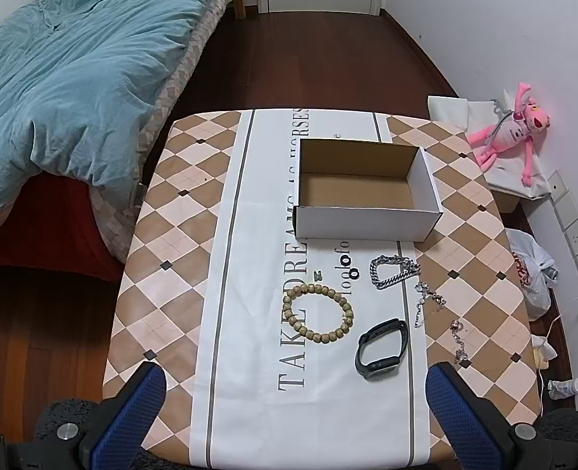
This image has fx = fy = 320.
[request] depth of the open white cardboard box at (363, 190)
(in cm) Digits only.
[reply] 46.3
[request] From the camera, how far is the screen at (384, 366)? (in cm) Digits only.
[reply] 30.1
[request] how about the desk at (167, 252), is it farther than 90 cm from the camera
(Y/N)
[reply] N
[request] Depth comparison between point (40, 139) and point (301, 440): which is farther?
[reply] point (40, 139)
[request] Of point (176, 211) and point (172, 57), which has the smaller depth?
[reply] point (176, 211)
[request] Tell me how far into the scene point (182, 102) sits, measured from the camera. (in cm) Digits only.
[reply] 136.5
[request] Estimate depth: point (33, 202). (in cm) Digits only.
[reply] 48.5
[request] Guess how far point (150, 205) is from the lens. (in cm) Digits only.
[reply] 46.0
